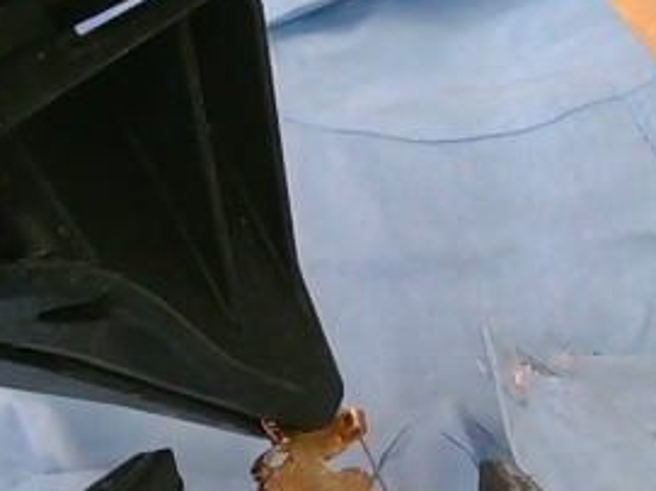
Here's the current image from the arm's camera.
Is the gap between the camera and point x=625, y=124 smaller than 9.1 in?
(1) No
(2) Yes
1

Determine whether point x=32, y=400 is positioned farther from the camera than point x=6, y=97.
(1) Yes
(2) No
1

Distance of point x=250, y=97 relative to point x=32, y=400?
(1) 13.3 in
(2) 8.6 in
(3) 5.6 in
2

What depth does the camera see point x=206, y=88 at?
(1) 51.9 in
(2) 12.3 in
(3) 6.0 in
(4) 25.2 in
3

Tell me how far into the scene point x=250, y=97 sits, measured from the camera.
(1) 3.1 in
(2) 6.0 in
2

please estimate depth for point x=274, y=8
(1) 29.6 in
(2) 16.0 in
2

